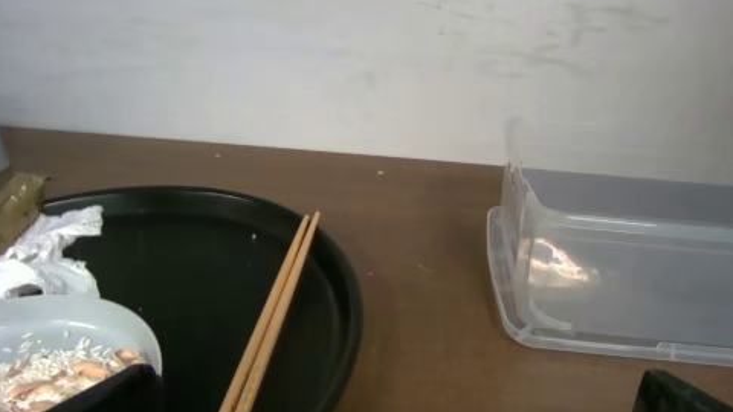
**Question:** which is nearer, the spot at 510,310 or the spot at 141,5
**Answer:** Between the spot at 510,310 and the spot at 141,5, the lens is nearest to the spot at 510,310.

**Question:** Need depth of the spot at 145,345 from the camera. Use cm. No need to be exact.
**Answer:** The spot at 145,345 appears at a camera distance of 31 centimetres.

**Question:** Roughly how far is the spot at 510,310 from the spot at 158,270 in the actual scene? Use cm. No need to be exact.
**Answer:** Measured point to point, the spot at 510,310 and the spot at 158,270 are 28 centimetres apart.

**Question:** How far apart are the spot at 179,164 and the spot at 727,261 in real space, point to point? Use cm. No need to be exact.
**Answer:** The spot at 727,261 lies at a distance from the spot at 179,164 of about 54 centimetres.

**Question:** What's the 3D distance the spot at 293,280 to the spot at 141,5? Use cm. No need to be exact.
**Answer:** The vector from the spot at 293,280 to the spot at 141,5 has a length of 41 centimetres.

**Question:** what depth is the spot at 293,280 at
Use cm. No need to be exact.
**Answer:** The spot at 293,280 appears at a camera distance of 37 centimetres.

